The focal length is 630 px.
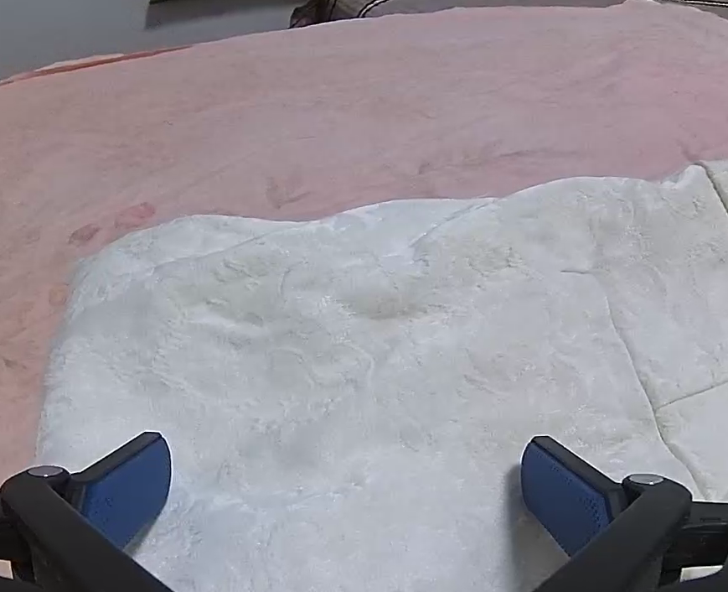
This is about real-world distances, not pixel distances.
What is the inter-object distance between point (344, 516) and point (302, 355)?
5.2 centimetres

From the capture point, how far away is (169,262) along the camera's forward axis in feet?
0.67

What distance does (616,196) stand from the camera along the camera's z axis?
22.1 cm

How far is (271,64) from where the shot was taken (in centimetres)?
51.1

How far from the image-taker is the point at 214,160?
0.36 m

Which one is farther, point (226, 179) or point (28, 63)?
point (28, 63)

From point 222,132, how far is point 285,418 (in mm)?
273

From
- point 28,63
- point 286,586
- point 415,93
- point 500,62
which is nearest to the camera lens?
point 286,586

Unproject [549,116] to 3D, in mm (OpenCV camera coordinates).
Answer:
(125, -120, 395)

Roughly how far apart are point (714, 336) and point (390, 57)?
1.343 feet

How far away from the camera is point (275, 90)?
455 millimetres

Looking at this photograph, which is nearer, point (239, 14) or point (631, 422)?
point (631, 422)

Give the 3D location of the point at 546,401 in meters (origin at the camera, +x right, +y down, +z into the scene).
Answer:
(0.051, 0.029, 0.168)

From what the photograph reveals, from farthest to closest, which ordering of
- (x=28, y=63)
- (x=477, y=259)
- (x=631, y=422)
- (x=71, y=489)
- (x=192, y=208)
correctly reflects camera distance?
1. (x=28, y=63)
2. (x=192, y=208)
3. (x=477, y=259)
4. (x=631, y=422)
5. (x=71, y=489)

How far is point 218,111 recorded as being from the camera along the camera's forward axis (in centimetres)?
42.4

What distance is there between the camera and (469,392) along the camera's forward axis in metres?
0.17

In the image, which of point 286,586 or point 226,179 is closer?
point 286,586

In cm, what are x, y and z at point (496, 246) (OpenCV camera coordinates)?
(4.3, -1.6, 20.1)

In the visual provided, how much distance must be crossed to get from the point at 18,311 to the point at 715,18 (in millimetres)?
871

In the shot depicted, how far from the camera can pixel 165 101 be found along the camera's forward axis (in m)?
0.45

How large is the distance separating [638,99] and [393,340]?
1.161ft

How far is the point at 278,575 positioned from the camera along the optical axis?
12.9 cm

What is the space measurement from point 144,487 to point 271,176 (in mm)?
231
